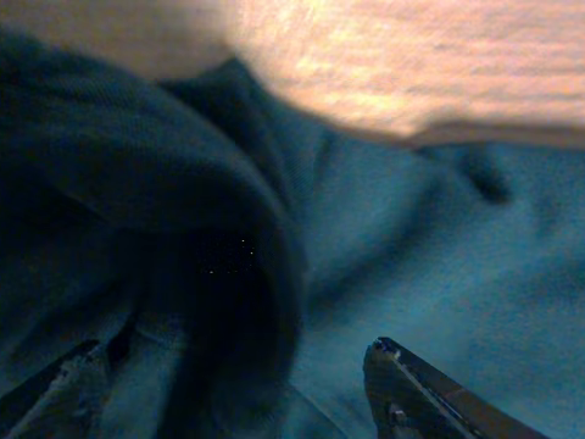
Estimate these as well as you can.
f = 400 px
wrist view, fingers at the dark cloth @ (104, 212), up or down?
=> up
How far sideways must you move the gripper to be aligned with the dark cloth? Give it in centimetres. Number only. Positive means right.
=> -4.7
Please estimate how far the dark cloth lies ahead of the gripper tips along its pointing axis. Give it in centimetres. Number only.
=> 5.8
